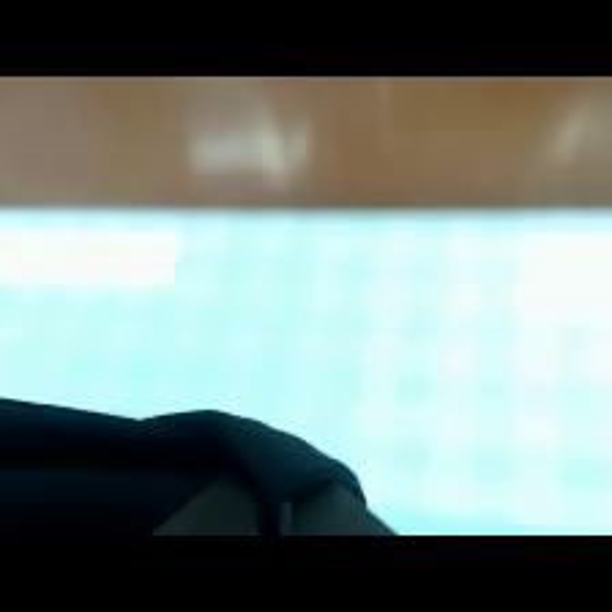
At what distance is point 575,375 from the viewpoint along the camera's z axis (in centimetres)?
63.1

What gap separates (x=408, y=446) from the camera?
2.071ft

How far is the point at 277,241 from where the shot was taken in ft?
2.589

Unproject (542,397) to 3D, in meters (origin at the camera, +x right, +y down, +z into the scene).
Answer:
(0.277, 0.058, 0.629)

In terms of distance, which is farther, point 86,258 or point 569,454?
point 86,258

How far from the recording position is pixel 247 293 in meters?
0.759

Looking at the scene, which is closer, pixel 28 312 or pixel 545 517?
pixel 545 517

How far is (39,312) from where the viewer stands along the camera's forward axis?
0.803 meters

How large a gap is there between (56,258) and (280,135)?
0.348 meters

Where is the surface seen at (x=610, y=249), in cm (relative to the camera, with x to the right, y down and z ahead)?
(37.9, -9.9, 69.1)

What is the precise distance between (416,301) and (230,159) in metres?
0.277

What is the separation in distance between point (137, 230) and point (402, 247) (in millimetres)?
348

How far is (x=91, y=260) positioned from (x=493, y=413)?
1.742ft

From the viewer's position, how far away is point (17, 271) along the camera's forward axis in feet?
2.763

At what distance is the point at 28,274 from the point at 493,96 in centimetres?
60.3

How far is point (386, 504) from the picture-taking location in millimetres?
607

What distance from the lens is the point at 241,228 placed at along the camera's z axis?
0.810 m

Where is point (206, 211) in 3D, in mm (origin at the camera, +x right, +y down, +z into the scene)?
(-79, -171, 832)

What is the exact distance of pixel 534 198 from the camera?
28.55 inches

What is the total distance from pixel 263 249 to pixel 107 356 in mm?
232
